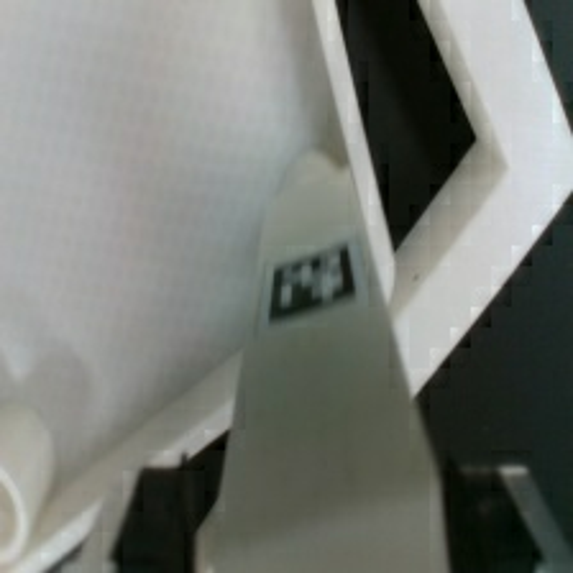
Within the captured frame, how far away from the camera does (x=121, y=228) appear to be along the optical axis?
0.18 meters

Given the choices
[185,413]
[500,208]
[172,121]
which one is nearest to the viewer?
[500,208]

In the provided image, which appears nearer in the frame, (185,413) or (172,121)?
(172,121)

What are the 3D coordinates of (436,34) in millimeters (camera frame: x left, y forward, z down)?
(-55, 152, -52)

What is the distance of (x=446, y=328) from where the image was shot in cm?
16.0

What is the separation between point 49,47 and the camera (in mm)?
165

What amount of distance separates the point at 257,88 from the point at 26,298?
0.397 ft

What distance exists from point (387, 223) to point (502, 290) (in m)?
0.06

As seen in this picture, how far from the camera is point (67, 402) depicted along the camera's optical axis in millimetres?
200

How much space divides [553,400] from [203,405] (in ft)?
0.56

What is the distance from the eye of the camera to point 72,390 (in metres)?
0.20

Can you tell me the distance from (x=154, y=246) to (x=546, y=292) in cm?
17.9

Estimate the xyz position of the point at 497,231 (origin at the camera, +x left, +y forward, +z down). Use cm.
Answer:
(-7.8, 15.2, -1.1)

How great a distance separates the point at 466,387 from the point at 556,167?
0.242 ft

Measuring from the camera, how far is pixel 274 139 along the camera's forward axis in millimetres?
172

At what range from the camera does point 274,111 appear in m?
0.17

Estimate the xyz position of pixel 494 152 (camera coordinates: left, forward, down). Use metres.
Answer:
(-0.077, 0.152, -0.027)

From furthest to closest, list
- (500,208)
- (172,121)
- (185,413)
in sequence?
(185,413) → (172,121) → (500,208)

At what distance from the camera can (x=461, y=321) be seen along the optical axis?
0.523 feet

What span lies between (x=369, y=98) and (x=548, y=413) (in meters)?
0.13

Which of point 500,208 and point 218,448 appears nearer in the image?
point 500,208

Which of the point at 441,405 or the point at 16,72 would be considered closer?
the point at 16,72

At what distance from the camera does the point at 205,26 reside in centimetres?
16.3
